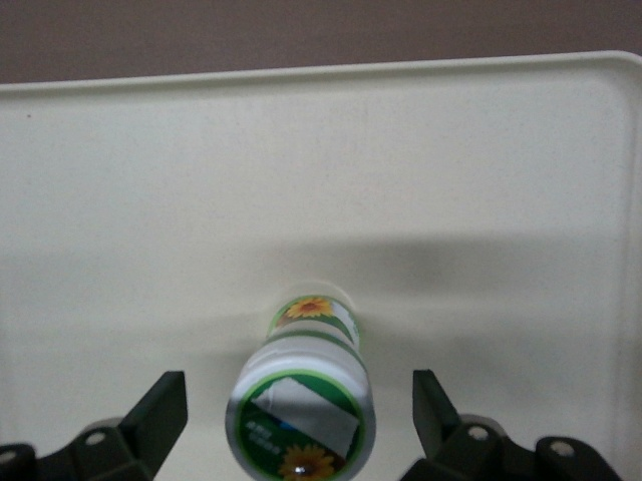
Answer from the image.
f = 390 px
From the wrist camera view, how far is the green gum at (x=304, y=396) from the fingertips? 0.024 m.
